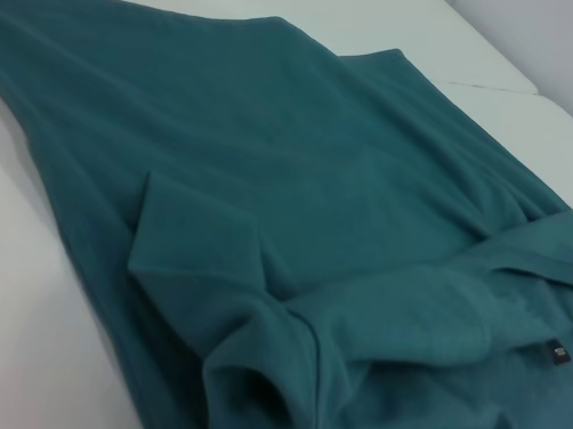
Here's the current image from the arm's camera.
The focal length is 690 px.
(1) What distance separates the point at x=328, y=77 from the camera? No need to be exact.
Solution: 52 cm
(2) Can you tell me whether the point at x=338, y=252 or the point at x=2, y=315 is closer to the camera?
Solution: The point at x=2, y=315
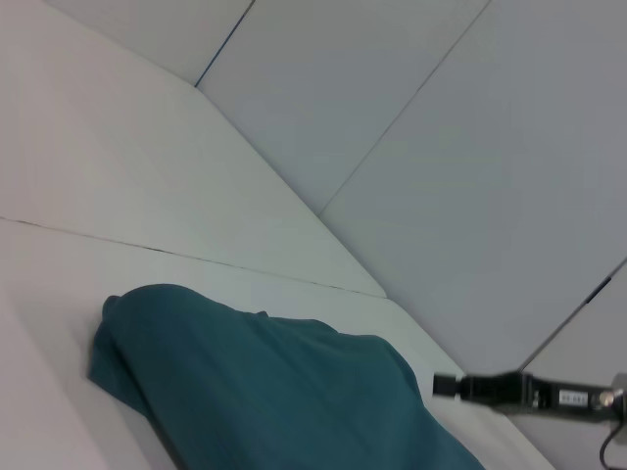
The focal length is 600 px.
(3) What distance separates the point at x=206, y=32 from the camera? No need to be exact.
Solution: 107 cm
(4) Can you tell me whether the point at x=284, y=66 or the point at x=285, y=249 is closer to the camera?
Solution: The point at x=285, y=249
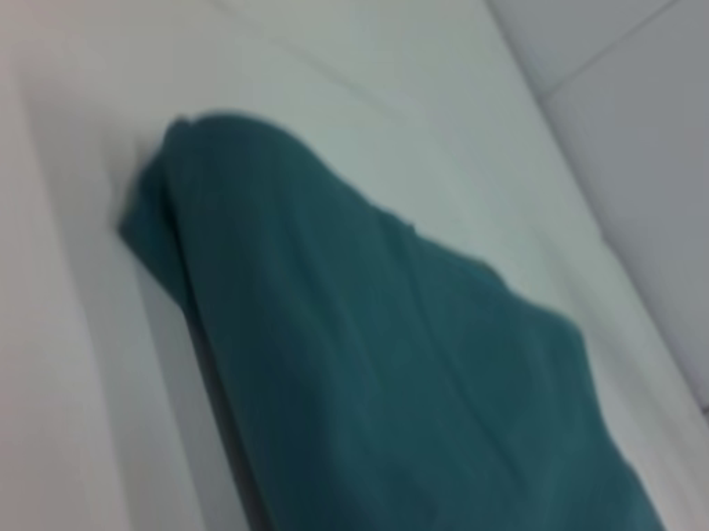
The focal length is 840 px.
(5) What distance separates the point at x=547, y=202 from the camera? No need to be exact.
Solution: 76 cm
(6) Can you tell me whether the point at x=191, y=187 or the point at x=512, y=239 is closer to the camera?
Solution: The point at x=191, y=187
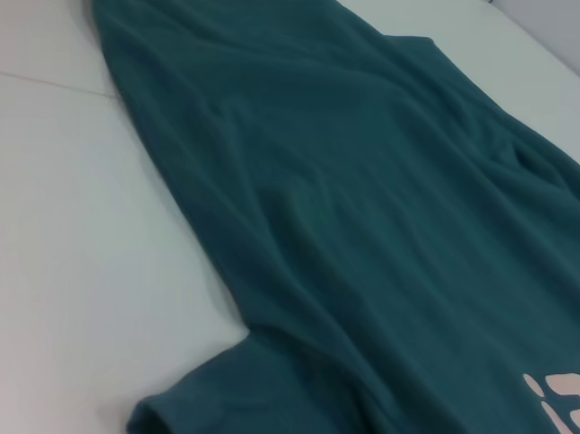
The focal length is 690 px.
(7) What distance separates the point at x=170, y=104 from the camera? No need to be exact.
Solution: 38 cm
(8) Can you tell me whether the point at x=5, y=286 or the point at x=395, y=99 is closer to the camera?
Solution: The point at x=5, y=286
